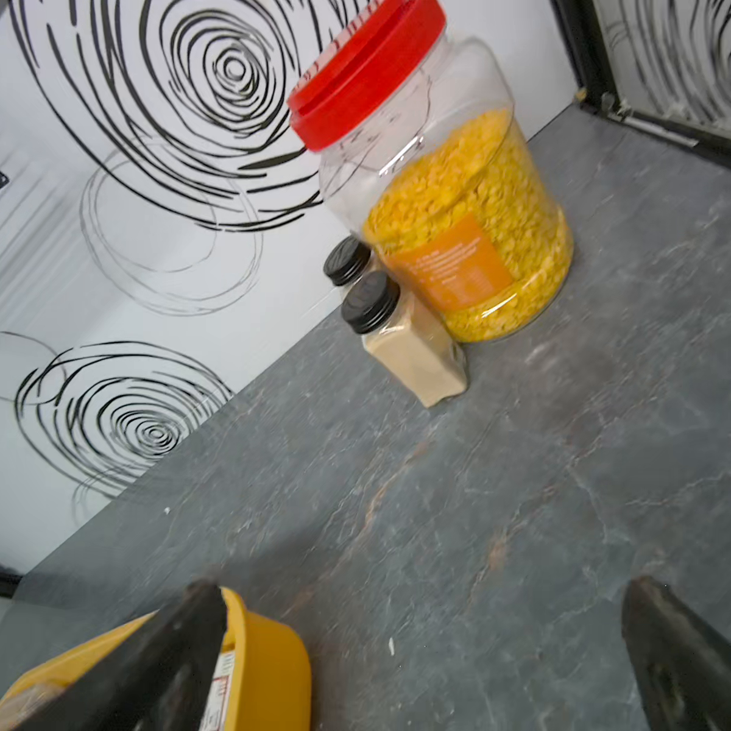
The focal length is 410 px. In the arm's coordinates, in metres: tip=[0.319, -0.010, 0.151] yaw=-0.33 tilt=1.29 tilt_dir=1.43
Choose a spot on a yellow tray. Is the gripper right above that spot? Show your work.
Yellow tray: at (271, 663)
Spot straight below the gripper: (604, 690)
Offset right in the picture ≈ -0.171 m
Offset up in the picture ≈ 0.018 m
Picture right, in the arm's axes = (cos(yaw), sin(yaw)) = (cos(-0.33), sin(-0.33)) = (0.946, -0.324)
Picture up, in the arm's axes = (-sin(yaw), cos(yaw)) = (0.324, 0.946)
Move = offset right · picture right + offset up · picture up = -0.171 · (0.946, -0.324) + 0.018 · (0.324, 0.946) = (-0.156, 0.072) m
Target = tip + move = (0.319, -0.010) + (-0.156, 0.072) = (0.163, 0.062) m
Length of the move = √((-0.156)² + 0.072²) = 0.172 m
Lined up (within 0.02 m)? 0.172 ≥ 0.02, so no
